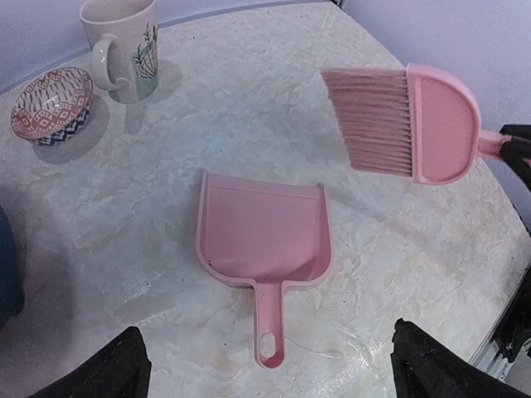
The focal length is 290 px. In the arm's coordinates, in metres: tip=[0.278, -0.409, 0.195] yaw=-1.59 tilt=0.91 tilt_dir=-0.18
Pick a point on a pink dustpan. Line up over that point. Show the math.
Pink dustpan: at (264, 231)
Going straight down, the gripper lands at: (231, 334)
Offset right in the image: about 0.035 m
Offset up in the image: about 0.110 m
Image right, in the arm's axes = (cos(yaw), sin(yaw)) = (cos(-1.59), sin(-1.59)) = (-0.019, -1.000)
Image up, in the arm's axes = (-sin(yaw), cos(yaw)) = (1.000, -0.019)
Move = offset right * image right + offset up * image up = 0.035 * (-0.019, -1.000) + 0.110 * (1.000, -0.019) = (0.109, -0.037) m
New position = tip + move = (0.278, -0.409) + (0.109, -0.037) = (0.387, -0.446) m
Length of the move = sqrt(0.109^2 + (-0.037)^2) = 0.115 m
Lined up already (within 0.02 m)? 0.115 >= 0.02, so no
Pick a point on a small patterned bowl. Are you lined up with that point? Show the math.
Small patterned bowl: at (51, 111)
Going straight down, the gripper lands at: (231, 334)
Offset right in the image: about -0.261 m
Offset up in the image: about 0.254 m
Image right, in the arm's axes = (cos(yaw), sin(yaw)) = (cos(-1.59), sin(-1.59)) = (-0.019, -1.000)
Image up, in the arm's axes = (-sin(yaw), cos(yaw)) = (1.000, -0.019)
Move = offset right * image right + offset up * image up = -0.261 * (-0.019, -1.000) + 0.254 * (1.000, -0.019) = (0.259, 0.256) m
New position = tip + move = (0.278, -0.409) + (0.259, 0.256) = (0.537, -0.153) m
Length of the move = sqrt(0.259^2 + 0.256^2) = 0.364 m
Lined up (within 0.02 m)? 0.364 >= 0.02, so no
